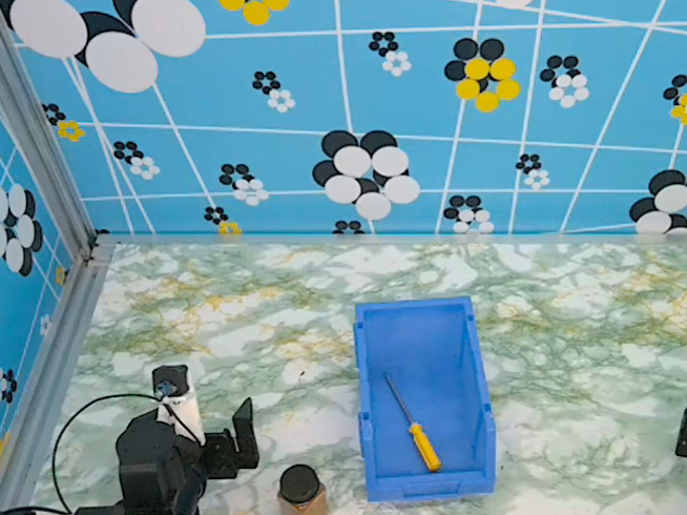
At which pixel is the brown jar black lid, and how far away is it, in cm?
(304, 497), 84.7 cm
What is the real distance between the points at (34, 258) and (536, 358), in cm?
74.7
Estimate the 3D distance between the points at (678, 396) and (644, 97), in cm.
41.5
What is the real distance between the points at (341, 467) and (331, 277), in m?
0.321
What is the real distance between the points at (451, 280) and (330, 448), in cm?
33.0
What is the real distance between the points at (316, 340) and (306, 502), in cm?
30.3
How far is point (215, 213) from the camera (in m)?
1.236
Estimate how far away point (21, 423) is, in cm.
107.7
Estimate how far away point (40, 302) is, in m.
1.157
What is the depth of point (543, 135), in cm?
112.8
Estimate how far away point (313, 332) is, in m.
1.116
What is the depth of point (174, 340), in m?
1.107
